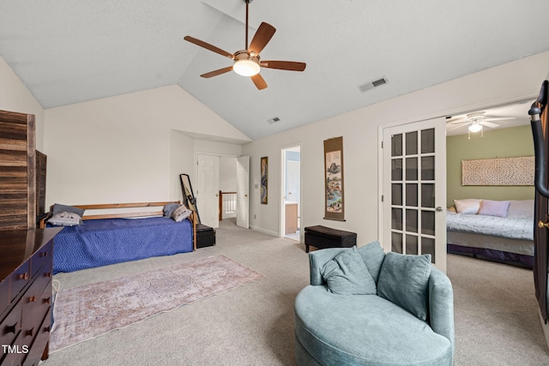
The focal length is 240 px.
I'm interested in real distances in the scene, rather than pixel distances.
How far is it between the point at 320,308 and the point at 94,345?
1698mm

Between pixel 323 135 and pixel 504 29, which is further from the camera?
pixel 323 135

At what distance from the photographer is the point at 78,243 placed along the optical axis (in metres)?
3.39

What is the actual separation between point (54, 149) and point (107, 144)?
2.66ft

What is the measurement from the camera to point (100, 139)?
4648 millimetres

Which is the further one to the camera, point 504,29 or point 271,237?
point 271,237

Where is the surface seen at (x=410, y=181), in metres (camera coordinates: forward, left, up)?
(3.30, -1.87, 0.02)

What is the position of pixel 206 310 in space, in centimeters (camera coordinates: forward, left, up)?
(228, 65, -121)

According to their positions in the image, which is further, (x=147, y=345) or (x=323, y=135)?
(x=323, y=135)

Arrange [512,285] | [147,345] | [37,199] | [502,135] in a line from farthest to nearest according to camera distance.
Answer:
[502,135], [37,199], [512,285], [147,345]

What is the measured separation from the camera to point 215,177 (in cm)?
660

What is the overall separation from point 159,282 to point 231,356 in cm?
166

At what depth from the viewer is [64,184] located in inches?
172

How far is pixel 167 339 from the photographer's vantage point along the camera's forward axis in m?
1.87

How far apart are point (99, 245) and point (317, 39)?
4117mm

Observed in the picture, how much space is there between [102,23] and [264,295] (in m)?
3.38

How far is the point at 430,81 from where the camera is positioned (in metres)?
2.98

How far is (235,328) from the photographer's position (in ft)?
6.55

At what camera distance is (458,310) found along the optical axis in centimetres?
227

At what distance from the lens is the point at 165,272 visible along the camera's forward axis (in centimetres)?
326

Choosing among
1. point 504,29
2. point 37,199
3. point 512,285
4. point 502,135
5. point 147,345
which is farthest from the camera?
point 502,135

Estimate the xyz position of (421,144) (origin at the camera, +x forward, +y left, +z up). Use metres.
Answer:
(3.19, -1.96, 0.51)

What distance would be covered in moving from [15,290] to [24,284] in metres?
0.15
